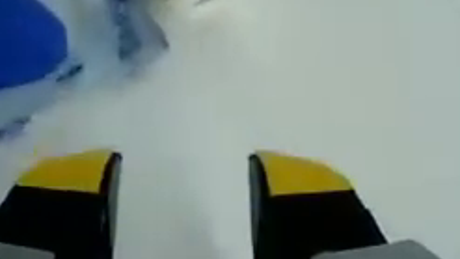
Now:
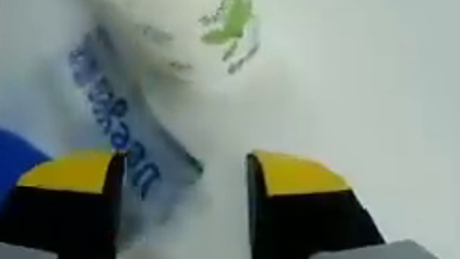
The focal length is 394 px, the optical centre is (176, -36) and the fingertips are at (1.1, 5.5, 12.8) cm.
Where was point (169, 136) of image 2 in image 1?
[153, 23]
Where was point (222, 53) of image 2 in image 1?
out of view
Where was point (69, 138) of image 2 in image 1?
[80, 13]
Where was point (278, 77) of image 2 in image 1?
[231, 22]
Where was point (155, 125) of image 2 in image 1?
[144, 17]
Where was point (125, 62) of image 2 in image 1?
out of view
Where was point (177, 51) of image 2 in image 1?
out of view
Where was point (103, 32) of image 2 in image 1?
out of view
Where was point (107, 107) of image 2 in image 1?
out of view
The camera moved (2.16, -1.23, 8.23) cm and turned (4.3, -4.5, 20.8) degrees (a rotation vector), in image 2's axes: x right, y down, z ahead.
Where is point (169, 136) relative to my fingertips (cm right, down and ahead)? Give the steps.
In image 1: (153, 23)
Lens distortion: too large to triangulate
Depth: about 13.0 cm
Right of the camera: about -0.3 cm
Down from the camera: about 6.1 cm
From the fingertips = (right, down, depth) - fingertips = (-0.3, 6.1, 13.0) - (1.1, 5.5, 12.8) = (-1.4, 0.6, 0.2) cm
Would closing now pinch that exact spot? yes
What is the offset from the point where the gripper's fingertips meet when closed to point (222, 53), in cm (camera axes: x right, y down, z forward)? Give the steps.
In image 1: out of view, so can't triangulate
Depth: about 14.0 cm
Right of the camera = (x - centre x) * depth / focal length = (222 - 176) * 14.0 / 394 = 1.6 cm
Down from the camera = (y - centre y) * depth / focal length = (53 - (-36)) * 14.0 / 394 = 3.2 cm
From the fingertips = (right, down, depth) - fingertips = (1.6, 3.2, 14.0) - (1.1, 5.5, 12.8) = (0.5, -2.3, 1.2) cm
Would closing now pinch that exact spot? no
